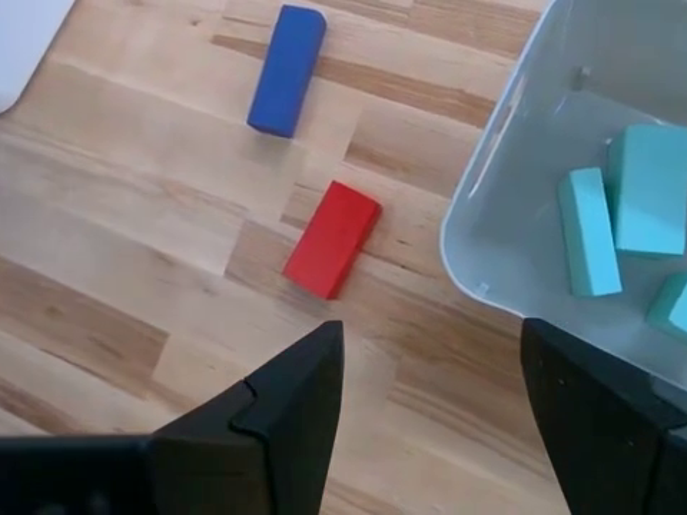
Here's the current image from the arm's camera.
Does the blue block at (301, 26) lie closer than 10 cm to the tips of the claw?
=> no
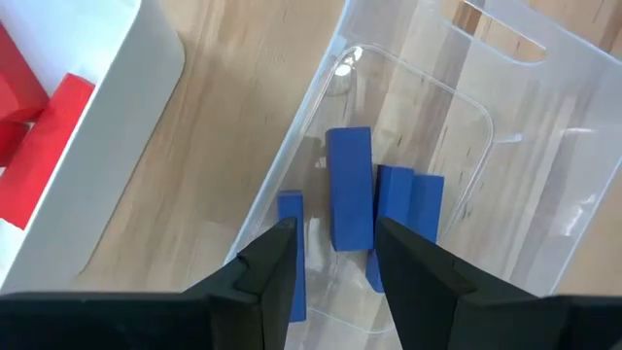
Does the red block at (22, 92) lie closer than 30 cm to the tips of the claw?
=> yes
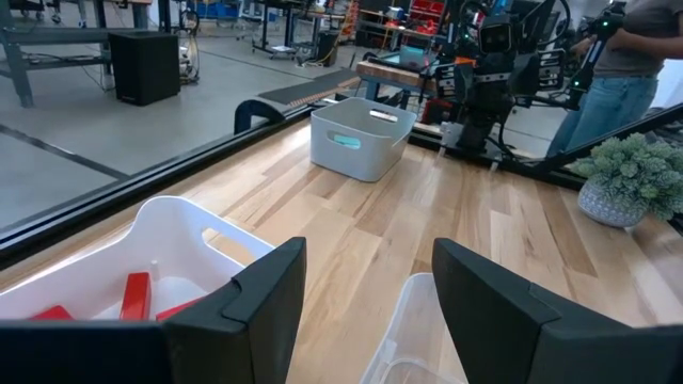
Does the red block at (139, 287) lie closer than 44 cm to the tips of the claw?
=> yes
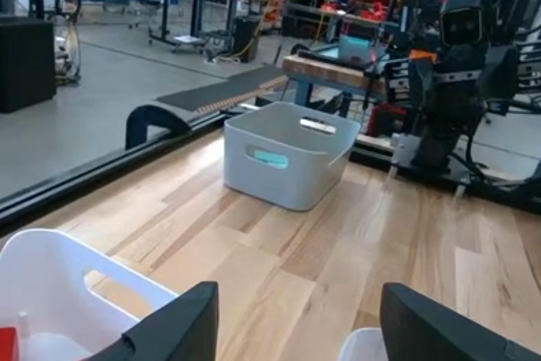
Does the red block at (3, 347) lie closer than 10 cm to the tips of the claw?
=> no
